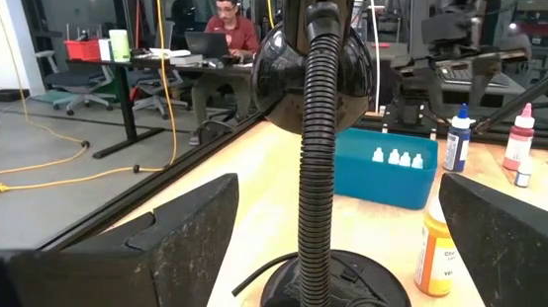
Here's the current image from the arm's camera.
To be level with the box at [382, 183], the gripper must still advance 0.300 m.
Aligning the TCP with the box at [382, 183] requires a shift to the right.
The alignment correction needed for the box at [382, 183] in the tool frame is 0.084 m right and 0.163 m down.
